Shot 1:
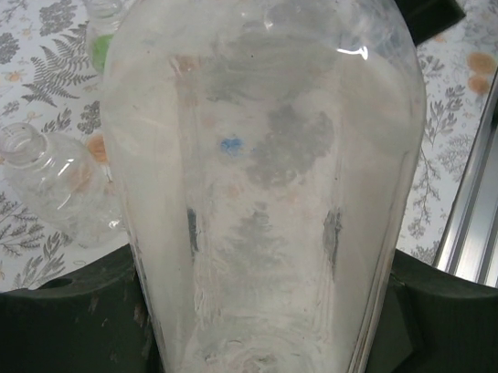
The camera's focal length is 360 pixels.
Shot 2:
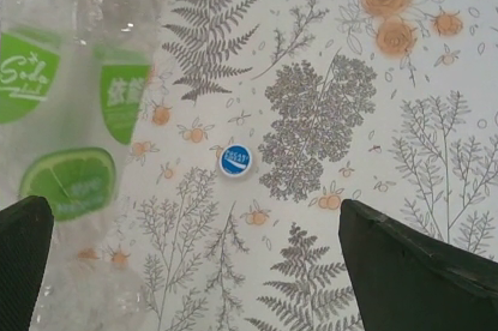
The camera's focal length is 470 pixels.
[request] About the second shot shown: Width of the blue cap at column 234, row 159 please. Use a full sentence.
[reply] The width across the blue cap at column 234, row 159 works out to 26 mm.
